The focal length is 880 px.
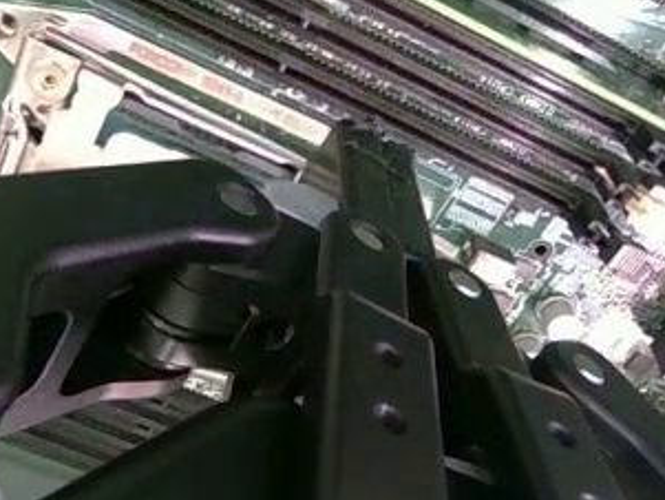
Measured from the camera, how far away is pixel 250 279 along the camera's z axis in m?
0.113

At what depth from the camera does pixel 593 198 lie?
0.187 meters

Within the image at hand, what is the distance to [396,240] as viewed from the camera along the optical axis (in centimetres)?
13.2

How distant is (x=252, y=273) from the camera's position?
0.114 meters

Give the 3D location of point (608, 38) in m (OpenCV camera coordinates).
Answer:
(0.055, -0.042, 0.175)

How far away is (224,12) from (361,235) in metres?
0.070

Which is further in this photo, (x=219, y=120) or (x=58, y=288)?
(x=219, y=120)

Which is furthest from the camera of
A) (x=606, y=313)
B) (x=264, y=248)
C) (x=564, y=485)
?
(x=606, y=313)

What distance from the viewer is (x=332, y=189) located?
146 millimetres

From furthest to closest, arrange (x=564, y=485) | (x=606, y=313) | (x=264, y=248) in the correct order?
(x=606, y=313) → (x=264, y=248) → (x=564, y=485)

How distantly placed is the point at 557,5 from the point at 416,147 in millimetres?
40

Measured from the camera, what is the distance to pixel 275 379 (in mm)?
106

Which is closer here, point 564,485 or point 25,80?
point 564,485

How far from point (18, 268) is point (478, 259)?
128 millimetres

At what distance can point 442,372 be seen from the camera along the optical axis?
11.2cm

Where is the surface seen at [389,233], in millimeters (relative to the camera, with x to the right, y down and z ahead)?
(8, -2, 130)

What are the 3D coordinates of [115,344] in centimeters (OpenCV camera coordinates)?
(-2.8, 1.2, 11.1)

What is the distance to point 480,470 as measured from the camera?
97 millimetres

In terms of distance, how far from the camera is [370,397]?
8.7cm

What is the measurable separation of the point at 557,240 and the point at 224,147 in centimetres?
7.8

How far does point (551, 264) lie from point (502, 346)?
0.300ft

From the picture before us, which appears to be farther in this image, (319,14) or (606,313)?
(606,313)
